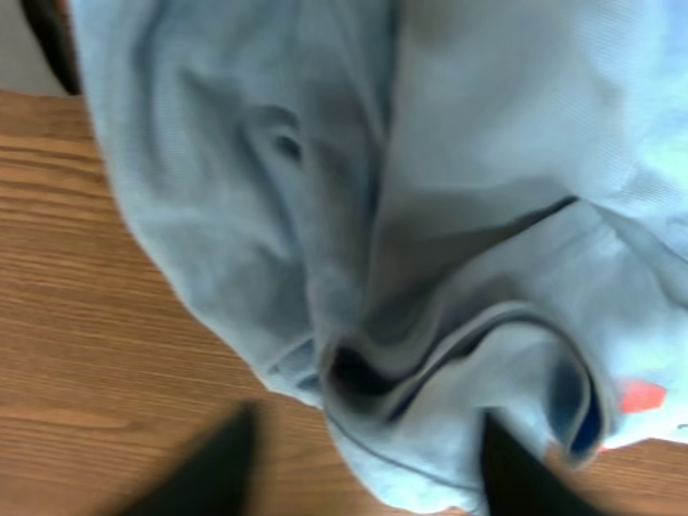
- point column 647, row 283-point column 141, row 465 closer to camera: point column 647, row 283
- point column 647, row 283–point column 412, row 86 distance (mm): 93
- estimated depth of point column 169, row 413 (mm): 254
